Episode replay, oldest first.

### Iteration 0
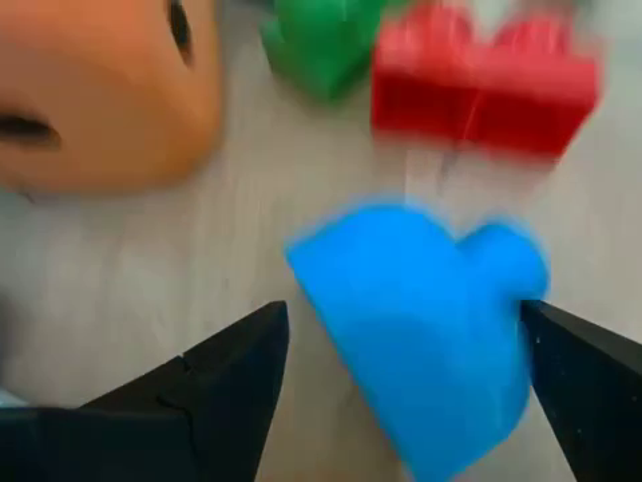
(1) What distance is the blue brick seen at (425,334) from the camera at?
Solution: 9.4 cm
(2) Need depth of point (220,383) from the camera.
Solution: 6.8 cm

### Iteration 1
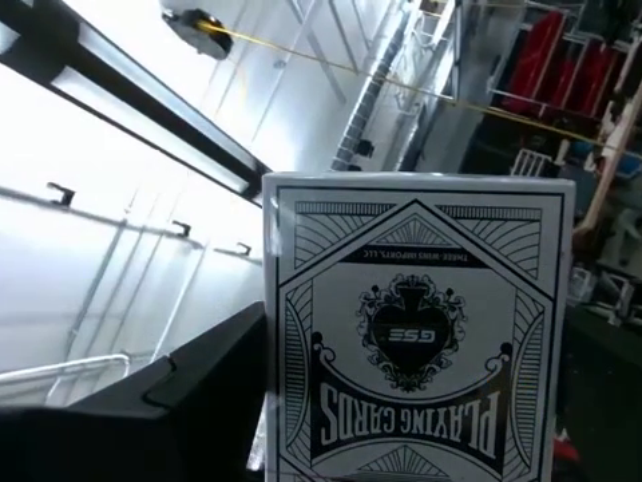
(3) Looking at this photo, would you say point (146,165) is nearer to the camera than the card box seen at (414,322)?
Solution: no
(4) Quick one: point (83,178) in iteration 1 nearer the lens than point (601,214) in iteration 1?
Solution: no
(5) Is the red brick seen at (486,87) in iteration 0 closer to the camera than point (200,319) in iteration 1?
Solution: yes
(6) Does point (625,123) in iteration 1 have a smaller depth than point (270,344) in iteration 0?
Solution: no
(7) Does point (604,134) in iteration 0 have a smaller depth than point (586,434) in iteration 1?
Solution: no
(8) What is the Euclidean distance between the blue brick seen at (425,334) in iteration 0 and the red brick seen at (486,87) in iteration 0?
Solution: 7.4 cm
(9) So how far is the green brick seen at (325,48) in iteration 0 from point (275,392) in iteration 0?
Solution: 10.2 cm
